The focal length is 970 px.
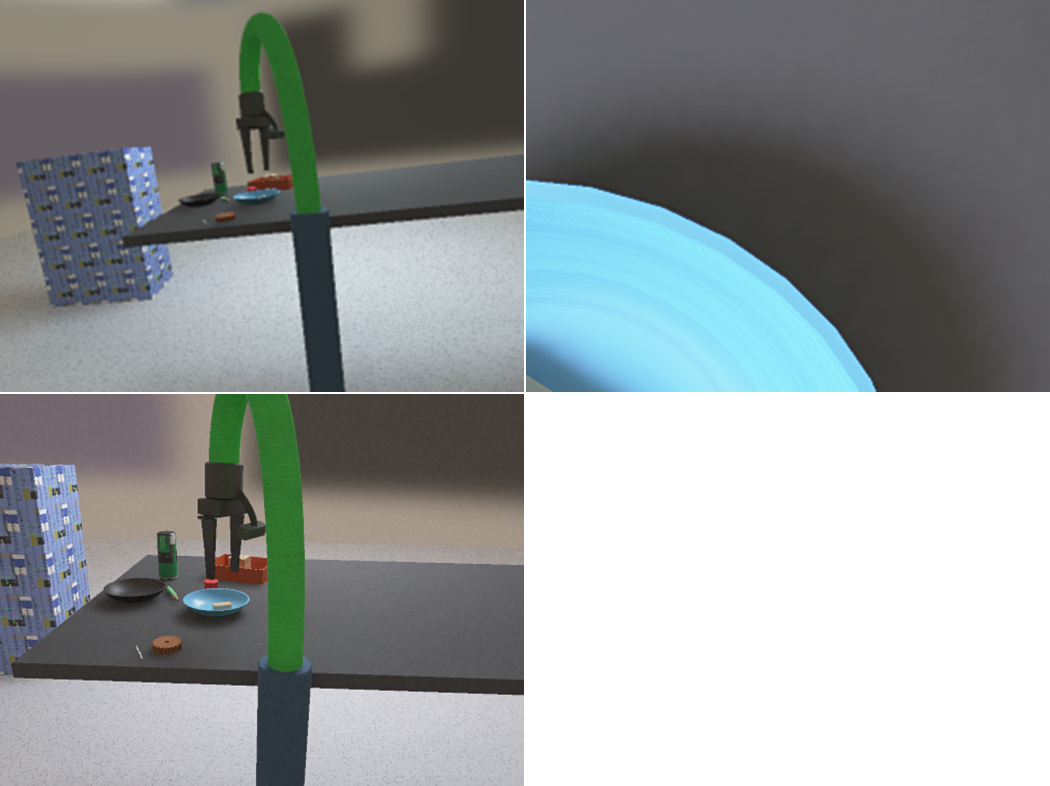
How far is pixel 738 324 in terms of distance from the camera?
0.646ft

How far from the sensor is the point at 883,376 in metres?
0.215

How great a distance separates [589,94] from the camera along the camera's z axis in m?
0.195

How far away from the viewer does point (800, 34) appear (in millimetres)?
193

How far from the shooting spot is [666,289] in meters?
0.196

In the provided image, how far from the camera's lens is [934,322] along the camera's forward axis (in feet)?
0.695

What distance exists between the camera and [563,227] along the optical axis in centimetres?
18.5
